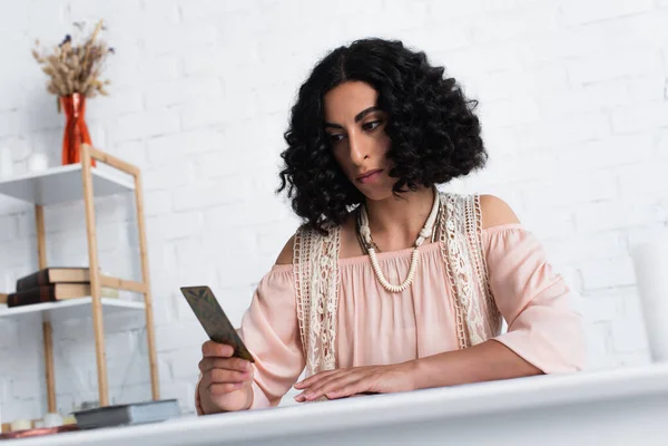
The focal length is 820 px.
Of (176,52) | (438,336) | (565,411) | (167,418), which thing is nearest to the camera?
(565,411)

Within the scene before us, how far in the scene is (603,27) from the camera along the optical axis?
2.45 metres

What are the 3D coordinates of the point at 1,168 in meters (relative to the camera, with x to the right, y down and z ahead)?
(-1.10, -0.18, 2.71)

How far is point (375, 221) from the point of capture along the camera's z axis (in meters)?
1.82

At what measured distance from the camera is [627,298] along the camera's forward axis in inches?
93.6

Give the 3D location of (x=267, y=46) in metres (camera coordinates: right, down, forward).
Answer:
(-0.22, -0.59, 2.72)

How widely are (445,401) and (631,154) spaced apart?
72.2 inches

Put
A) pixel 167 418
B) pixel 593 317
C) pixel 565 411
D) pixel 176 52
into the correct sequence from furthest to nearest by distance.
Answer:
pixel 176 52
pixel 593 317
pixel 167 418
pixel 565 411

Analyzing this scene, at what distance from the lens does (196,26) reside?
9.16ft

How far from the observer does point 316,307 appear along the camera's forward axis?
176 cm

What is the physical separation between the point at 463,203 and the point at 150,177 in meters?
1.35

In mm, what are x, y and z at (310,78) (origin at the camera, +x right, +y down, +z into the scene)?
(-52, -314, 1788)

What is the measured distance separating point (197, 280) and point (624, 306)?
1.33 m

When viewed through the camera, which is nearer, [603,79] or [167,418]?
[167,418]

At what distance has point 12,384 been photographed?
2.84m

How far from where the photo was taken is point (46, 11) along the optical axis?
2939 millimetres

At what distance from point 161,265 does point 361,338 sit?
46.4 inches

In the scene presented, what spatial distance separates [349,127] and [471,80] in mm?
981

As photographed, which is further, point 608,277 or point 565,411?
point 608,277

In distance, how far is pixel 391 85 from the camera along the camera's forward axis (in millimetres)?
1682

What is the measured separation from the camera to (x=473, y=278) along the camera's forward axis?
5.55ft

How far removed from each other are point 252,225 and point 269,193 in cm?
12
